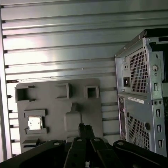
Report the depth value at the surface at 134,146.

Approximately 10 cm

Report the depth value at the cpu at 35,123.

Approximately 34 cm

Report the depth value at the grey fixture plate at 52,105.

Approximately 36 cm

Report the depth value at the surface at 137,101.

Approximately 24 cm

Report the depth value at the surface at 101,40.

Approximately 37 cm

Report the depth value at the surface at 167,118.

Approximately 36 cm

